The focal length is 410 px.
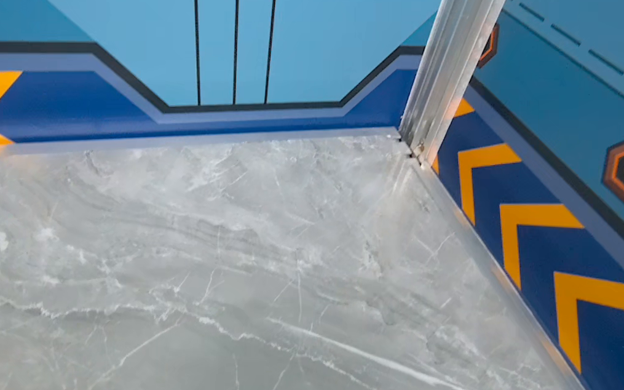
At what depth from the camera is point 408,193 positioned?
42.1 cm

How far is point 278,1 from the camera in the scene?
404 millimetres

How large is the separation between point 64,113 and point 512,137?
0.442 metres

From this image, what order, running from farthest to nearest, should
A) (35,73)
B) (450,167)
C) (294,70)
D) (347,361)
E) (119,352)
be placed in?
(450,167) > (294,70) > (35,73) > (347,361) > (119,352)

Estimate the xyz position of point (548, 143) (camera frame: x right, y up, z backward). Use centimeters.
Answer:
(20.8, 4.2, -38.5)

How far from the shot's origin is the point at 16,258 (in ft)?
0.959

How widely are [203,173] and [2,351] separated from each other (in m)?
0.205

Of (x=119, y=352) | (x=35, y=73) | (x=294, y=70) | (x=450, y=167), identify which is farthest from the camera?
(x=450, y=167)

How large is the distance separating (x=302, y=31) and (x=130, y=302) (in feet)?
0.962

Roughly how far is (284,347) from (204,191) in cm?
15.9

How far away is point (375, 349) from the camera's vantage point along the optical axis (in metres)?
0.292

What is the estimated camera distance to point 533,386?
295mm

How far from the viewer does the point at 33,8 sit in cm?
34.3

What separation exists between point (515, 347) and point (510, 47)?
26.3cm

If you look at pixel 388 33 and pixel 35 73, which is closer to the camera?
pixel 35 73

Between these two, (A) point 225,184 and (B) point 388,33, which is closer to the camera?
(A) point 225,184

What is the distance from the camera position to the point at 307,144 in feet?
1.479

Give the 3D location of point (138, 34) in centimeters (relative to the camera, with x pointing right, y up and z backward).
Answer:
(-16.1, 13.7, -38.3)

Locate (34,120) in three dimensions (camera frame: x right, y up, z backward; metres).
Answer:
(-0.275, 0.068, -0.398)

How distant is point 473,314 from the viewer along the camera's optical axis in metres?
0.330

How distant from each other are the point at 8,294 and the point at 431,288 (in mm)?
314

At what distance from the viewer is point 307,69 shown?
1.503ft

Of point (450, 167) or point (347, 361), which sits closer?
point (347, 361)
